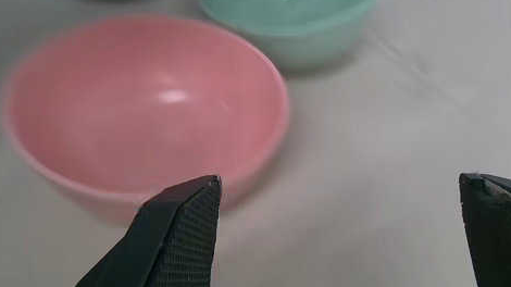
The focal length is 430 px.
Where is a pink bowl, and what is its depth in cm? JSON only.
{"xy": [145, 109], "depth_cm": 27.6}
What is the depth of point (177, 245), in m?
0.07
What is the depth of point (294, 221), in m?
0.24
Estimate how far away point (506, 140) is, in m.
0.34
